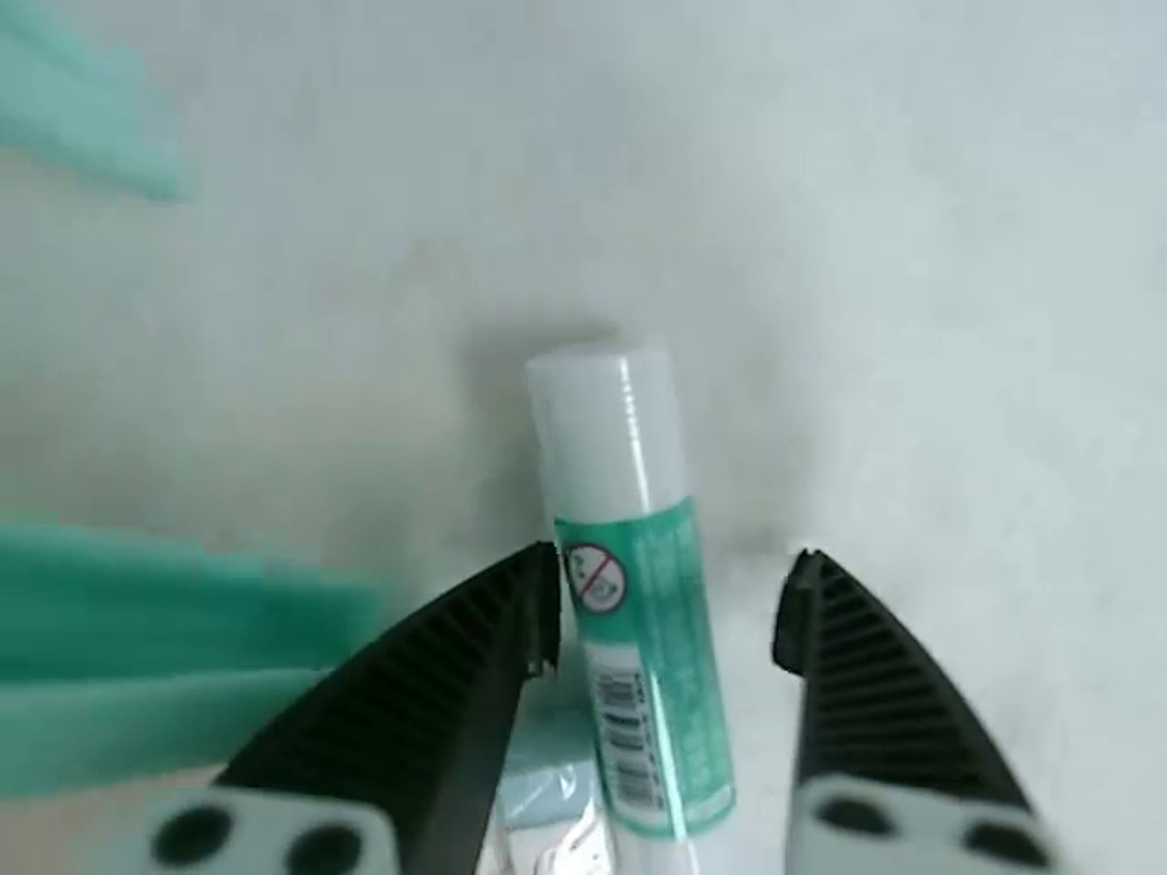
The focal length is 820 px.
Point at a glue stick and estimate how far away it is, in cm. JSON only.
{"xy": [602, 400], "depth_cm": 13.0}
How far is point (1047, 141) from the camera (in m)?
0.14
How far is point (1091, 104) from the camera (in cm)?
14.1
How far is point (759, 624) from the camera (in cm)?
15.9
